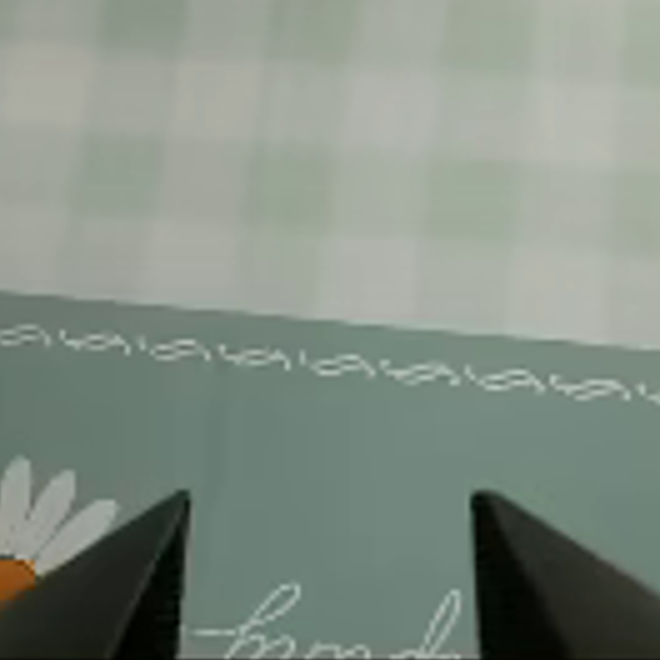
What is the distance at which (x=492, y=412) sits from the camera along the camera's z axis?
481 millimetres

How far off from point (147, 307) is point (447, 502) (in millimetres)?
156

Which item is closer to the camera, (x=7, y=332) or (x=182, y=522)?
(x=182, y=522)

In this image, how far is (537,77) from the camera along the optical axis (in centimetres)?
51.4

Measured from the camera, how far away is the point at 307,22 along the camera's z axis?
0.529m

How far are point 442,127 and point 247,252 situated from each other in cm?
10.4

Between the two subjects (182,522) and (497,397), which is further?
(497,397)

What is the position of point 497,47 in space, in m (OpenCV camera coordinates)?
(0.076, -0.129, 0.519)

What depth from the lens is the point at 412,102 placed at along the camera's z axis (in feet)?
1.697

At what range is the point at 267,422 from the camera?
489 mm

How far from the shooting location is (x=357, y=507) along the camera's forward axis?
18.75 inches

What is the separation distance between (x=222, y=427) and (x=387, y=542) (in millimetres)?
85

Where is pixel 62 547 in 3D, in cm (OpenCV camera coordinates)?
(-11.2, 9.1, 48.3)

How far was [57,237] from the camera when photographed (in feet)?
1.697

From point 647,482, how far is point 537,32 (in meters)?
0.207

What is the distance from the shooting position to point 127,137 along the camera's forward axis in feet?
1.724

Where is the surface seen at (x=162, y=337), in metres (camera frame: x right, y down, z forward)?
(-0.074, 0.003, 0.503)

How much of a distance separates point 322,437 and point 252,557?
0.188ft

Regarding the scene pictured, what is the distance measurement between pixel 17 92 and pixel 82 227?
0.076 m

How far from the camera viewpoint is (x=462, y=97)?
515mm
